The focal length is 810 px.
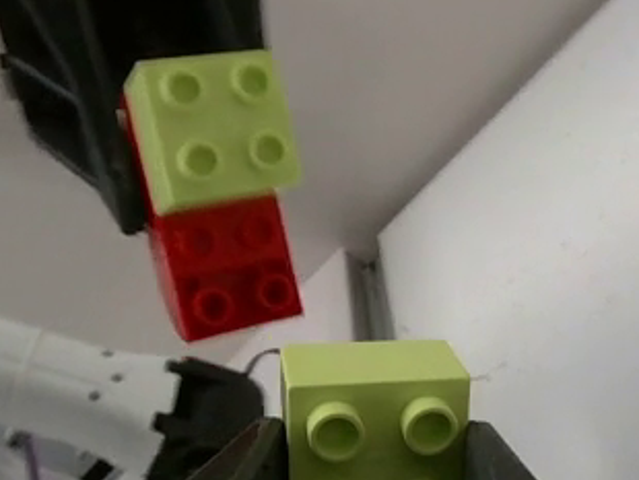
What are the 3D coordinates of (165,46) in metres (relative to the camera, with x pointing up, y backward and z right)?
(0.061, -0.272, -0.048)

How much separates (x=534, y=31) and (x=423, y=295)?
0.251m

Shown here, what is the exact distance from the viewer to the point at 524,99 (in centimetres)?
69.8

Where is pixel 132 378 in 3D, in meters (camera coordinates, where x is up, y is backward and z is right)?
(-0.087, -0.514, -0.116)

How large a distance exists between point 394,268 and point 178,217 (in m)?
0.532

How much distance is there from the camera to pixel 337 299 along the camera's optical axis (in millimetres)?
757

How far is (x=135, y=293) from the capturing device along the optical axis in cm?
82.2

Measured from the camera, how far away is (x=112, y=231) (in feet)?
2.576

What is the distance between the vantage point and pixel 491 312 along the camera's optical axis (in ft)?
1.855

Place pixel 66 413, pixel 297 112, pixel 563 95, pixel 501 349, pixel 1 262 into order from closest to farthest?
pixel 66 413, pixel 501 349, pixel 563 95, pixel 297 112, pixel 1 262

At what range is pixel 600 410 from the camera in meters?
0.427

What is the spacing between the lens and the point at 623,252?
0.486m

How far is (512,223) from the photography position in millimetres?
608

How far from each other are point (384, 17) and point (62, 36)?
0.514 m

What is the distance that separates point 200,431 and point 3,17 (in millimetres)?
318

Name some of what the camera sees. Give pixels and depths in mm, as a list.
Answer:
- square free brick (374, 439): 135 mm

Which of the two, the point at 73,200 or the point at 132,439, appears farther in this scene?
the point at 73,200

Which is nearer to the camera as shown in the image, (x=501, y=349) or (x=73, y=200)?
(x=501, y=349)
